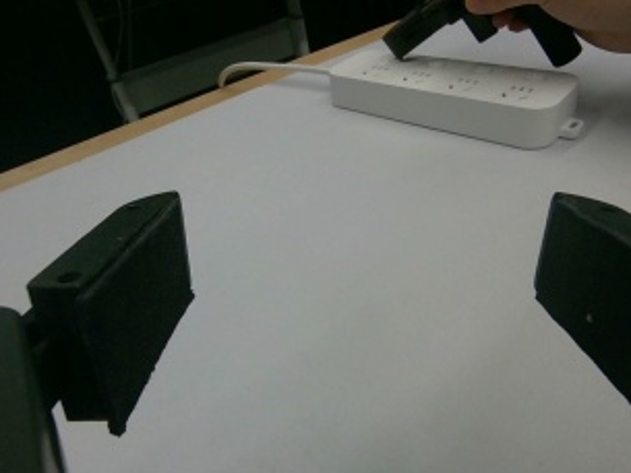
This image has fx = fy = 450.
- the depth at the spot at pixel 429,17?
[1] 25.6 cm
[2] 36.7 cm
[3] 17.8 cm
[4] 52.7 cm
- 2
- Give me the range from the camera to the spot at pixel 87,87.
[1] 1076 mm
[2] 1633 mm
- 2
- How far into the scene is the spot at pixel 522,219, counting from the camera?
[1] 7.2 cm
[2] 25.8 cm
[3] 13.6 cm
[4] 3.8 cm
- 2
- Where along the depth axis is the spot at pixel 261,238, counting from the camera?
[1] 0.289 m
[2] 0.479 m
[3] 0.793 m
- 1
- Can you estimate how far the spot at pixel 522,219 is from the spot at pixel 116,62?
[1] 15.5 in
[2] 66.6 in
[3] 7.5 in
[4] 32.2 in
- 2
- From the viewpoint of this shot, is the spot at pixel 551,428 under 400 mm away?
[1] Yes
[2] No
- 1
